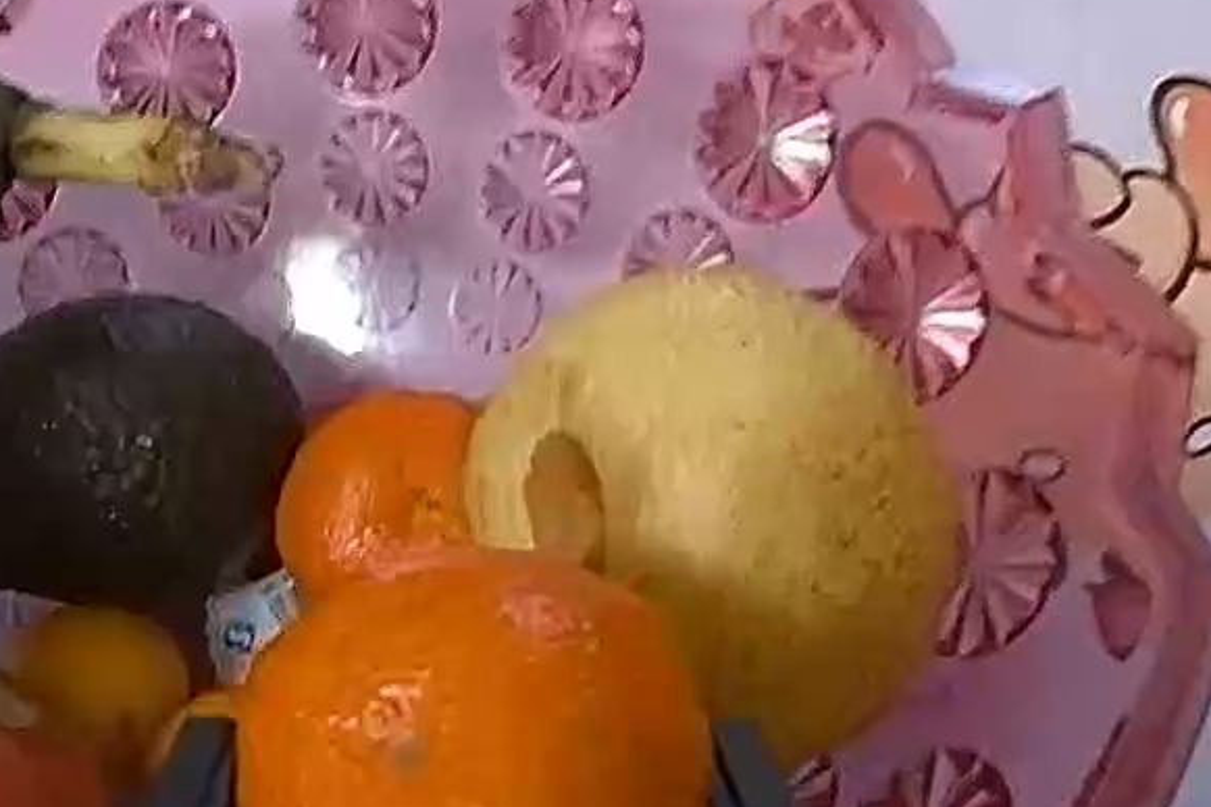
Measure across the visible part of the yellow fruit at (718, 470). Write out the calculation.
True span ~ 6.5 cm
Edge pixels: (541, 337), (932, 631)
Span in the image = sqrt((932 - 541)**2 + (631 - 337)**2) = 489 px
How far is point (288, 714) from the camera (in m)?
0.106
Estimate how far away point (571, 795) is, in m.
0.097
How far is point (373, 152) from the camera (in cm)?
25.4
